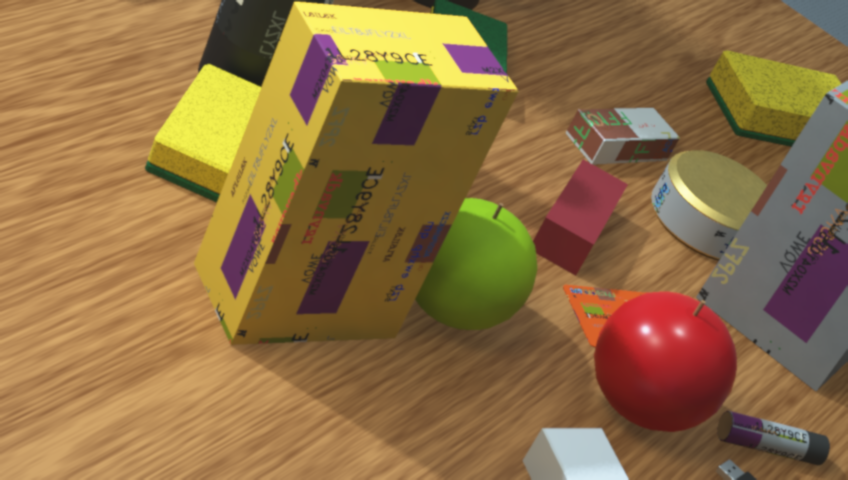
direct distance the box at pixel 350,173–the battery at pixel 773,438 = 31.6 cm.
estimated 3D distance, the sponge at pixel 767,96 to the block at pixel 578,217 = 29.1 cm.
measured distance the point at 659,110 to the point at 278,340 = 47.1 cm.
farther of the point at 248,79 and the sponge at pixel 767,96 = The sponge at pixel 767,96.
estimated 3D distance, the point at 170,378 to the point at 638,289 = 34.4 cm.
